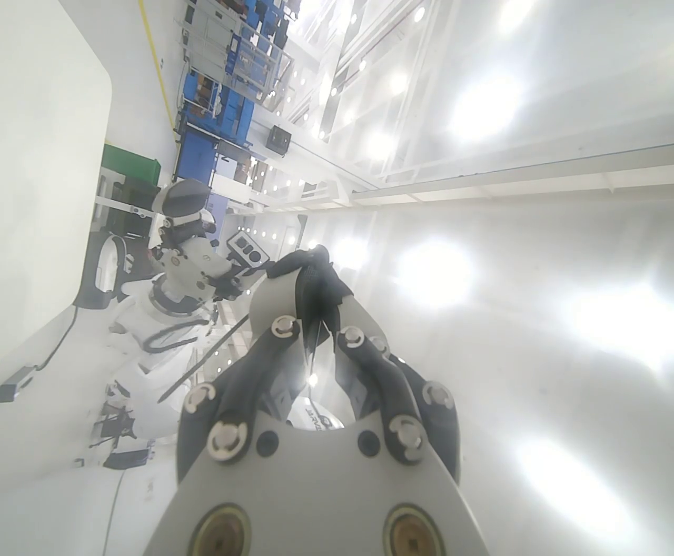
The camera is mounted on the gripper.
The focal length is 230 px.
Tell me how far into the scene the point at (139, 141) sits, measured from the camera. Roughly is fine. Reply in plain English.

Approximately 2.7m.

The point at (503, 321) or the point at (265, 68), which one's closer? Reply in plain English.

I'd say the point at (503, 321).

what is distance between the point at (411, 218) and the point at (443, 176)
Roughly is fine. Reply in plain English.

About 0.7m apart.

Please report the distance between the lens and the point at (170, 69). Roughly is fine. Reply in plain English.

I'd estimate 3.2m.

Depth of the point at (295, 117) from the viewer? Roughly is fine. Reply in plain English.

It's roughly 6.2m from the lens.

